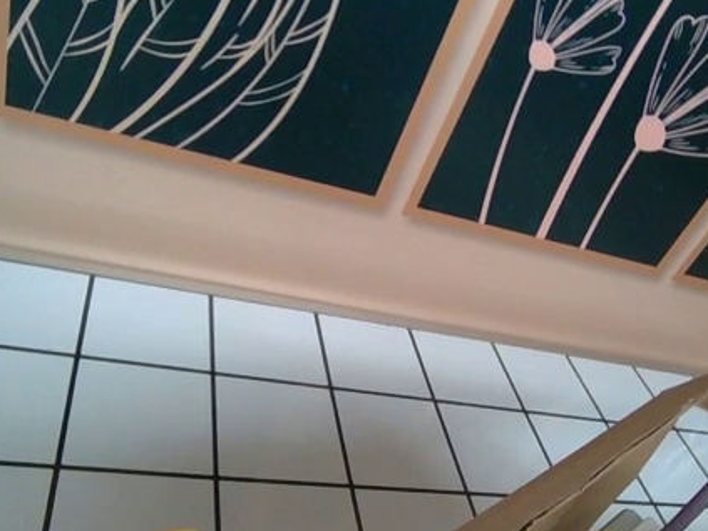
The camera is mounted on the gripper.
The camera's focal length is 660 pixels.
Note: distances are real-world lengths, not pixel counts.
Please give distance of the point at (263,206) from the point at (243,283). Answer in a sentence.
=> Between the point at (263,206) and the point at (243,283), the distance is 0.078 m.
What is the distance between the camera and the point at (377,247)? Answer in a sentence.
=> The depth of the point at (377,247) is 0.651 m.
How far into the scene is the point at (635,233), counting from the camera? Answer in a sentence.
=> The camera is separated from the point at (635,233) by 0.703 m.
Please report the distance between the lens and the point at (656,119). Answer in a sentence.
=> Seen from the camera, the point at (656,119) lies at a depth of 0.625 m.
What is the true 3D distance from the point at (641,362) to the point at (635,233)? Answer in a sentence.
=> The point at (641,362) and the point at (635,233) sit about 0.180 m from each other.
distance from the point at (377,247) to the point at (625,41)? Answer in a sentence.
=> The distance separating the point at (377,247) and the point at (625,41) is roughly 0.283 m.
